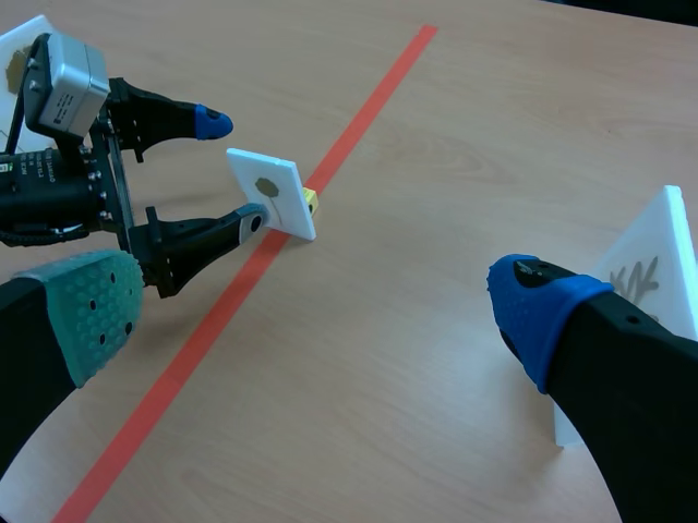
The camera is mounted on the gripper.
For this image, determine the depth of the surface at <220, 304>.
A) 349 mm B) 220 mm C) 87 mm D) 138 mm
A
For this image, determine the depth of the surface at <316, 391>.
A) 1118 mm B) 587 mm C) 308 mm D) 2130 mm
C
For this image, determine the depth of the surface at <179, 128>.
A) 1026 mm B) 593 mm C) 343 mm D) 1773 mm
C
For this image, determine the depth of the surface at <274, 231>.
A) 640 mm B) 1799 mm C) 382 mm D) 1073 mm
C
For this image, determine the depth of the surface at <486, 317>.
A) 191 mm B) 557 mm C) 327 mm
C
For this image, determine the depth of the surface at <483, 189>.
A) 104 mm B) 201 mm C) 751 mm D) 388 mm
D
